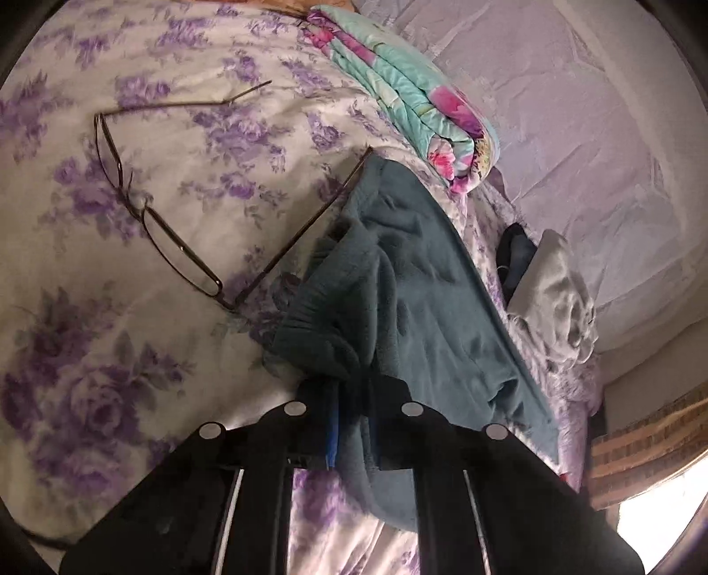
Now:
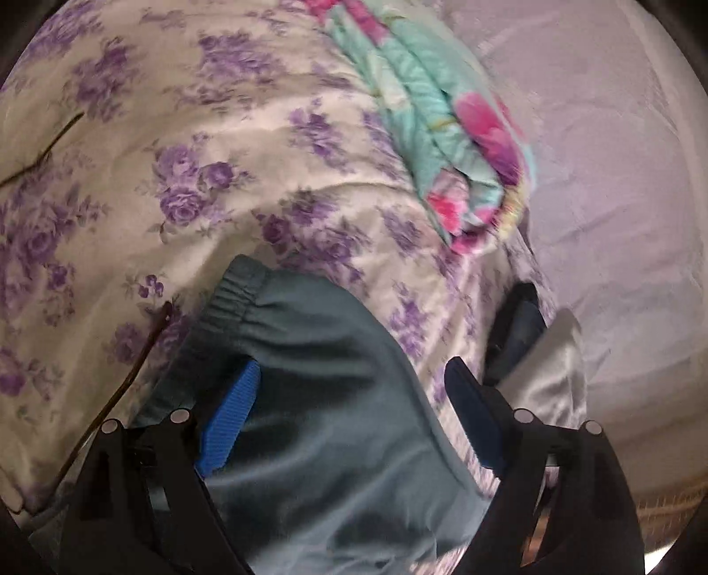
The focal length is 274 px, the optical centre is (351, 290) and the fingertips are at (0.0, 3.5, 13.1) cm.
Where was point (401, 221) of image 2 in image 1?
[418, 170]
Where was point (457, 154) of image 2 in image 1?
[440, 127]
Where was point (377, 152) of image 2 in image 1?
[391, 132]
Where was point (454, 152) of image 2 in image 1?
[437, 126]
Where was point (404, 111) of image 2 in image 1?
[399, 106]
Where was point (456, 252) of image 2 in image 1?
[455, 192]
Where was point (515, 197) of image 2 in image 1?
[484, 145]
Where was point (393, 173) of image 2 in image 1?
[404, 144]
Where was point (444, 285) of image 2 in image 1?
[455, 206]
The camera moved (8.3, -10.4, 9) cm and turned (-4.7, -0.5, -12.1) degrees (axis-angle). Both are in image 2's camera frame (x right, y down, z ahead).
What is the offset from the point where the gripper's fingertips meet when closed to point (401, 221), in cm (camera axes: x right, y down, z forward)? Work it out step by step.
Same point in image 1: (418, 170)
Lens distortion: too large to triangulate
Depth ~ 22.0 cm
Right of the camera ~ 4.2 cm
Down from the camera ~ -5.7 cm
From the fingertips = (right, down, depth) - fingertips = (4.2, -5.7, 22.0) - (0.0, 3.5, 13.1) = (4.2, -9.2, 8.9) cm
Would the fingertips close on that exact spot? no
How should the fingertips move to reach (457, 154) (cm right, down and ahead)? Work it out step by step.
Same point in image 1: (440, 127)
Lens distortion: too large to triangulate
Depth ~ 22.5 cm
Right of the camera ~ 10.2 cm
Down from the camera ~ -13.1 cm
From the fingertips = (right, down, depth) - fingertips = (10.2, -13.1, 22.5) - (0.0, 3.5, 13.1) = (10.2, -16.6, 9.4) cm
Would the fingertips close on that exact spot? no
